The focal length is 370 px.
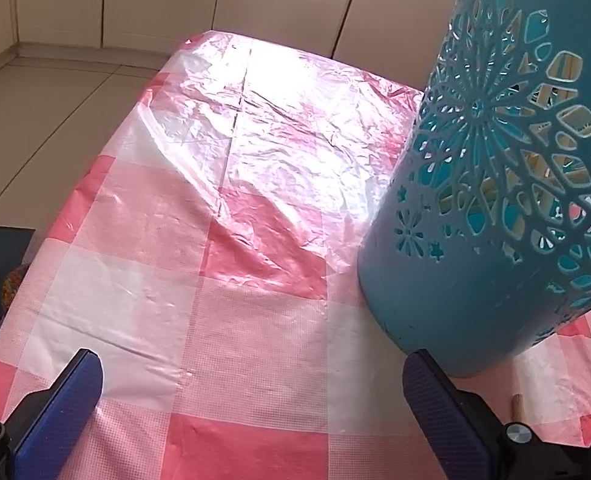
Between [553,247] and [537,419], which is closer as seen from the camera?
[553,247]

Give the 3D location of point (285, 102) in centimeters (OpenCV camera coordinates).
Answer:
(-0.6, -10.0, 26.0)

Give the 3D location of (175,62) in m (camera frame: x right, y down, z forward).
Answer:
(-0.090, -0.140, 0.258)

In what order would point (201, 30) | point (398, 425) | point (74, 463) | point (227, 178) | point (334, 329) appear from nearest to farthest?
point (74, 463), point (398, 425), point (334, 329), point (227, 178), point (201, 30)

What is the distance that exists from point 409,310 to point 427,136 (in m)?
0.066

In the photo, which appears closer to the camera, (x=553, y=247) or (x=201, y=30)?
(x=553, y=247)

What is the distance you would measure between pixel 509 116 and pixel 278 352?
4.36 inches

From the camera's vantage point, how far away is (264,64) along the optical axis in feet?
0.967

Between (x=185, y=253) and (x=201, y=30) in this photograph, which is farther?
(x=201, y=30)

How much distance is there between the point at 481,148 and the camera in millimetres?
98

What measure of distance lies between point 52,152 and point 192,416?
2.882ft

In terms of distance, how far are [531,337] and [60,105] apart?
3.723ft

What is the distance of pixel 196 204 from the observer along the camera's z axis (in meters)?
0.169

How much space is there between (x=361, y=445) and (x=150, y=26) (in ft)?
3.970

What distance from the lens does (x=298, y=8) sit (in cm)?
92.1

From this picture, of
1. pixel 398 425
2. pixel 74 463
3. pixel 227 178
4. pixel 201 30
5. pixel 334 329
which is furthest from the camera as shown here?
pixel 201 30

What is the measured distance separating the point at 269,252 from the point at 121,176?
0.080 meters

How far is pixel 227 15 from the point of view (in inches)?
37.18

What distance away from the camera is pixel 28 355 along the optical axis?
0.099 meters

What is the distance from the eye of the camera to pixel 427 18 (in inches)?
35.16

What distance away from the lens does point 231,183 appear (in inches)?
7.31

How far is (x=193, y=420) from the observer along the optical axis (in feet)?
0.352

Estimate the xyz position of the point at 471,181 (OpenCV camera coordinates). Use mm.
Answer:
(54, -18, 104)
